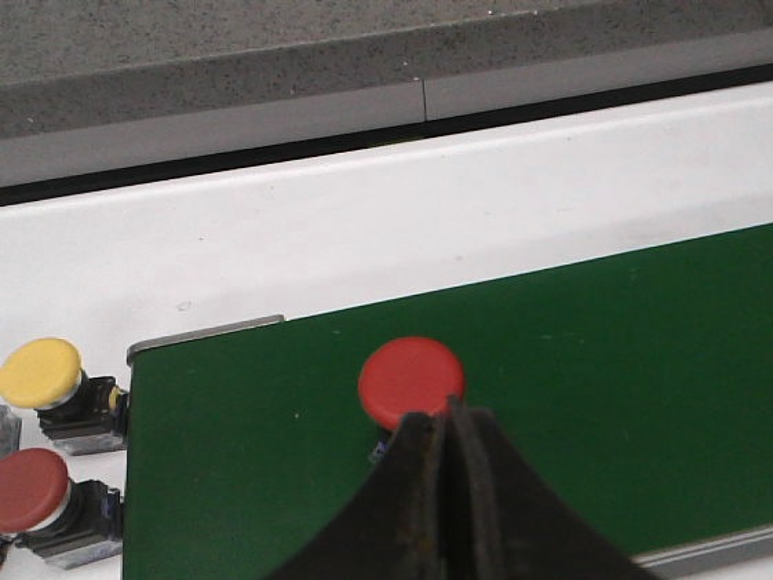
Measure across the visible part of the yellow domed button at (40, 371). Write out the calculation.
True size ≈ 3.4 cm
Endpoints: (40, 339), (40, 407)
Apparent size = 407 - 339 = 68 px
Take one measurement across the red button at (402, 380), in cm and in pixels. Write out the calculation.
True size ≈ 4.4 cm
Endpoints: (360, 396), (459, 361)
Apparent size = sqrt((459 - 360)^2 + (396 - 361)^2) = 105 px
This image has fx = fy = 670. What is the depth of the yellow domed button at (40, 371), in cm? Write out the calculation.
Depth = focal length * true size / apparent size = 670 * 3.4 / 68 = 33.5 cm
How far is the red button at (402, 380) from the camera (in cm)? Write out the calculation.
Depth = focal length * true size / apparent size = 670 * 4.4 / 105 = 28.1 cm
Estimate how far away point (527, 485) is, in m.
0.089
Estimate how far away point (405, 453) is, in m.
0.099
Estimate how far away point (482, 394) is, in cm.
31.6
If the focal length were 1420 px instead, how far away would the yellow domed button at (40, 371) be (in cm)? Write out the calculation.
Depth = focal length * true size / apparent size = 1420 * 3.4 / 68 = 71.0 cm
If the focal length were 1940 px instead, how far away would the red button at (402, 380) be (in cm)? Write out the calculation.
Depth = focal length * true size / apparent size = 1940 * 4.4 / 105 = 81.3 cm
